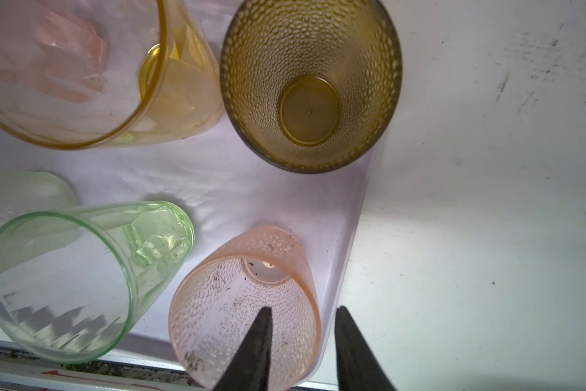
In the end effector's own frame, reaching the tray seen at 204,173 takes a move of 3.0 in to the left, 0.9 in up and 3.9 in forward.
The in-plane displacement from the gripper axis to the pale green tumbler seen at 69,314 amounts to 5.6 in to the left and 1.4 in down.
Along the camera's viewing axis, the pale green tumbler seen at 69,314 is 5.3 in out.
